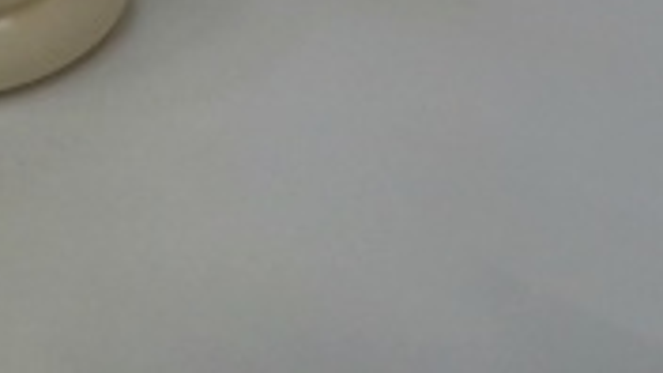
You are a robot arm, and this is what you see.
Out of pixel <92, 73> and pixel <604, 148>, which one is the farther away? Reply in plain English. The farther one is pixel <92, 73>.
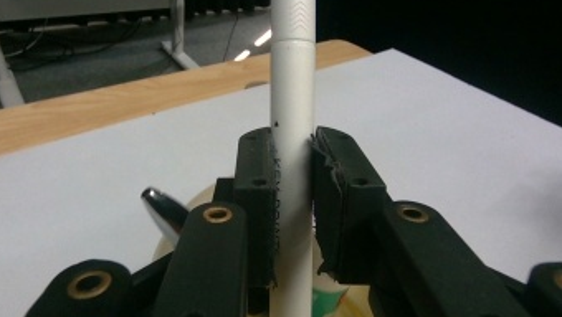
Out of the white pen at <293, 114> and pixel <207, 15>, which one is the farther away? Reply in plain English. The farther one is pixel <207, 15>.
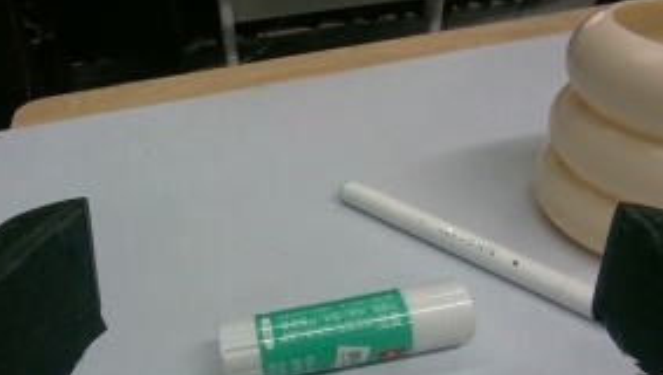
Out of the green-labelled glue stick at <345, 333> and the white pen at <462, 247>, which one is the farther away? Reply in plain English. The farther one is the white pen.
